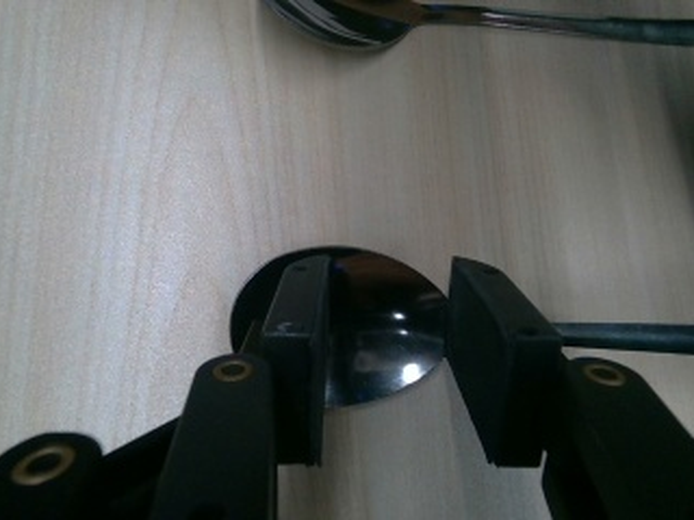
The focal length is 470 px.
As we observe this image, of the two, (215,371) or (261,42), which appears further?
(261,42)

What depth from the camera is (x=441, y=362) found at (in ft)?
0.328

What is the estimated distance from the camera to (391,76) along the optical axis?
0.130 meters

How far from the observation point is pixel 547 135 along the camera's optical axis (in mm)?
134

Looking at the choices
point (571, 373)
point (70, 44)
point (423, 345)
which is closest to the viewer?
point (571, 373)

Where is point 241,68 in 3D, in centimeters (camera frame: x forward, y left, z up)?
(12.3, 2.8, 5.0)

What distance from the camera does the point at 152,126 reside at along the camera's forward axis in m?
0.117

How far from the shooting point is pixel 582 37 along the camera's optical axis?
0.465 feet

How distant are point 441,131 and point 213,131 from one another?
60mm

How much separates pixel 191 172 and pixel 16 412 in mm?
66

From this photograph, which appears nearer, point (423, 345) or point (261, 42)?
point (423, 345)

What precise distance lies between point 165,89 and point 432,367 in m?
0.094

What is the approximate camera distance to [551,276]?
127mm

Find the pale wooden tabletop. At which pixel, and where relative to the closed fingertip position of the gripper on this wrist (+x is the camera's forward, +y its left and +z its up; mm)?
(46, 163), offset (-1, 79, 30)

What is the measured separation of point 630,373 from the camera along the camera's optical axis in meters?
0.066

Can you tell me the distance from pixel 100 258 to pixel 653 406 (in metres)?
0.110

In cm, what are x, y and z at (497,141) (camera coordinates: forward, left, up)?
(13.1, -4.2, 3.3)

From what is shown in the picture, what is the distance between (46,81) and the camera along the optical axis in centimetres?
11.5
